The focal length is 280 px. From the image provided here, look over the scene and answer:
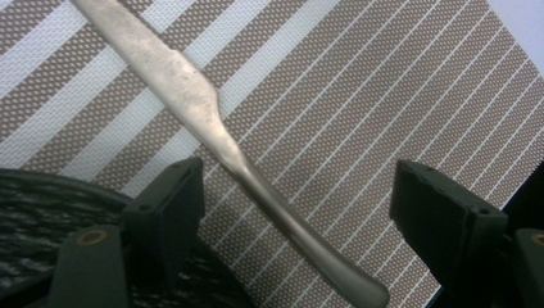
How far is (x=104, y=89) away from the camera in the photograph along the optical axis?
4.64 inches

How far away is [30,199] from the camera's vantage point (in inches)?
3.83

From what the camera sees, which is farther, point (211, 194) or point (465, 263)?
point (211, 194)

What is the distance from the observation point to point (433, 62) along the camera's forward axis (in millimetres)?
151

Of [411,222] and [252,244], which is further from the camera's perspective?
[252,244]

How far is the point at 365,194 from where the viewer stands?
14.6 centimetres

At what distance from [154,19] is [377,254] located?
0.160 m

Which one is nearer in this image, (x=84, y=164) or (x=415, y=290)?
(x=84, y=164)

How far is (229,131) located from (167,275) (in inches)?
2.91

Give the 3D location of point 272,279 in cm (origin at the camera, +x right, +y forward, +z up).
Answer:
(0.1, 13.7, -6.2)

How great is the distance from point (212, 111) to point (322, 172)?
0.202 ft

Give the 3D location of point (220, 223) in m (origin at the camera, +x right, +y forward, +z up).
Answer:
(-0.024, 0.130, -0.033)

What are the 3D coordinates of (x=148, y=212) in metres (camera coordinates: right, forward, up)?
(-0.027, 0.062, -0.013)

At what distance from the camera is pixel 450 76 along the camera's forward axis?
0.504 feet

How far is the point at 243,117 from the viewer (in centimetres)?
13.1

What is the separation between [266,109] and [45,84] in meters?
0.092

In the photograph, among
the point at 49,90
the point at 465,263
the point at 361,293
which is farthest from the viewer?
the point at 361,293

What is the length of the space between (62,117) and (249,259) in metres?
0.103

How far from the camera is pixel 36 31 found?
0.112 m

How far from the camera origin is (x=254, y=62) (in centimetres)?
13.1

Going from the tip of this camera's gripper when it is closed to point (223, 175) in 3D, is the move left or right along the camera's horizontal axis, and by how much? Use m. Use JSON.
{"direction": "left", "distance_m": 0.031}

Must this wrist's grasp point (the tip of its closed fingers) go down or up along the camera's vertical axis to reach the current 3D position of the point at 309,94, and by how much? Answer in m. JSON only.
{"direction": "up", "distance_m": 0.036}

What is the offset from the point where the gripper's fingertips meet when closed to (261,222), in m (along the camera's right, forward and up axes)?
(-0.014, 0.022, -0.027)

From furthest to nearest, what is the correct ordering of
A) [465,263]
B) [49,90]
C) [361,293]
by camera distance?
[361,293] > [49,90] > [465,263]

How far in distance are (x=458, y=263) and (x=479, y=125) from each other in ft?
0.410

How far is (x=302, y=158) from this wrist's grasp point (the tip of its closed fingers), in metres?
0.027

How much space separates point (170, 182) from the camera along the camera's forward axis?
0.251 feet
